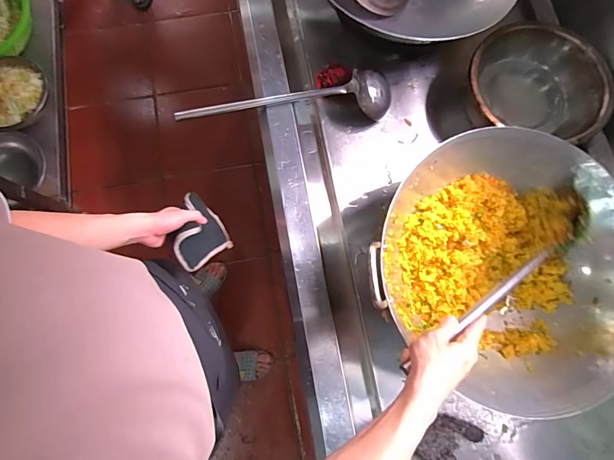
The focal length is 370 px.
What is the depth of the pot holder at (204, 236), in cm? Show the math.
Opposite edges: (186, 193), (225, 250)
Real size ≈ 14.1 cm
Size in pixels = √((225 - 186)² + (250 - 193)²) = 69 px
Distance = focal length · real size / size in pixels = 370 · 14.1 / 69 = 75.6 cm
